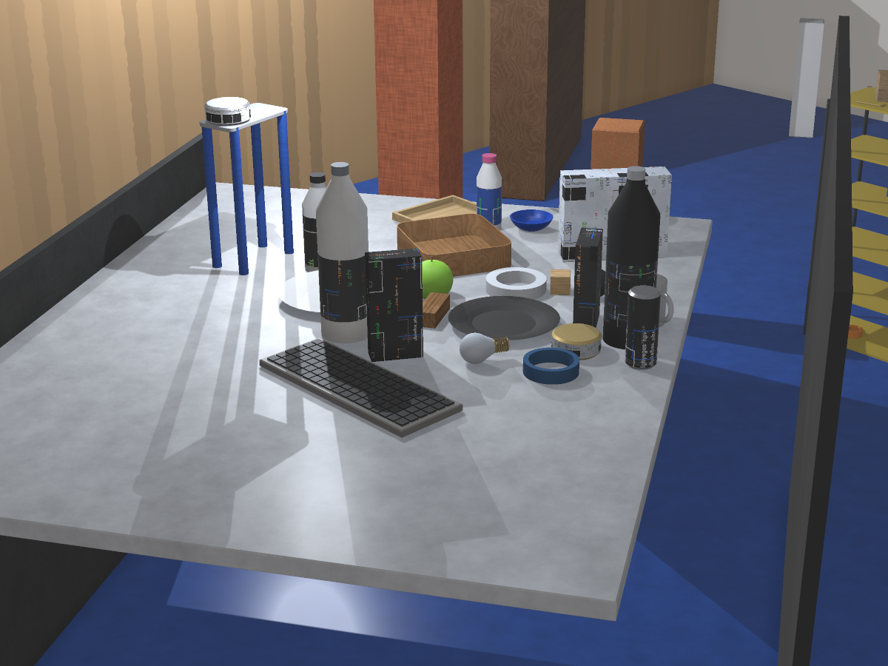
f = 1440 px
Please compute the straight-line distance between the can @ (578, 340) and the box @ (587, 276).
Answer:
Best guess: 0.13 m.
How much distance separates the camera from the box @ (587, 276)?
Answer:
2.50 m.
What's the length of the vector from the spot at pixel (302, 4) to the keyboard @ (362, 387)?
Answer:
It comes to 2.96 m.
